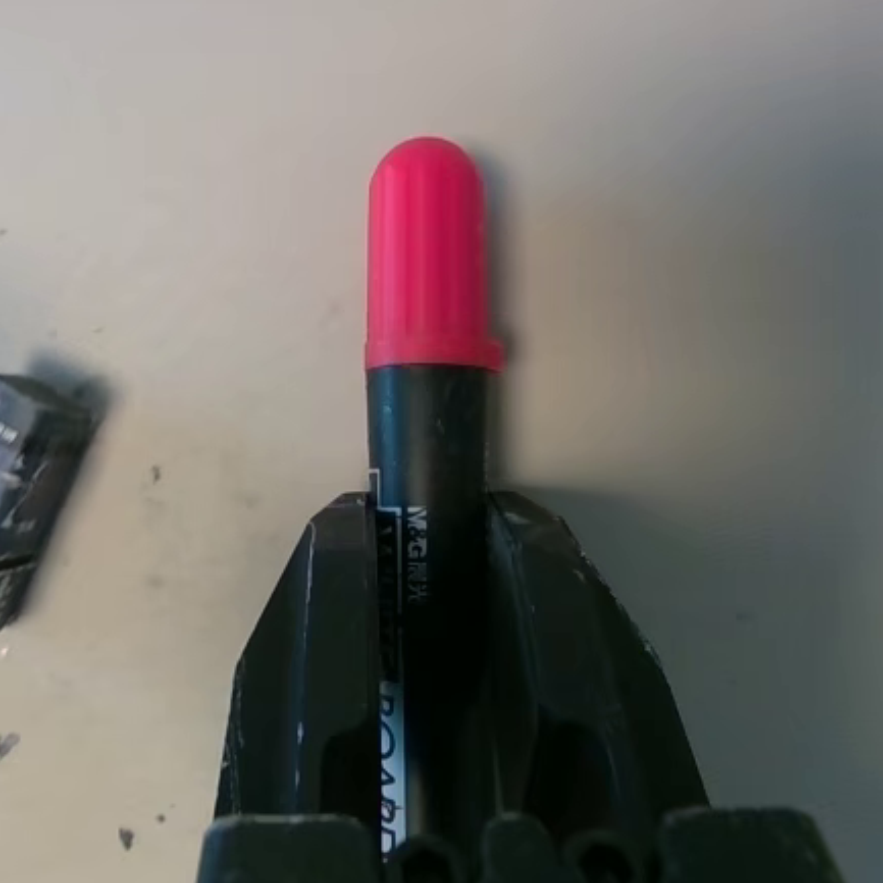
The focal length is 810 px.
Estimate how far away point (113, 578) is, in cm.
13.4
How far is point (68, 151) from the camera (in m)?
0.14
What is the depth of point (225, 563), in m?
0.13
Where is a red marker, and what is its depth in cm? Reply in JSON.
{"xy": [429, 251], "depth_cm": 11.1}
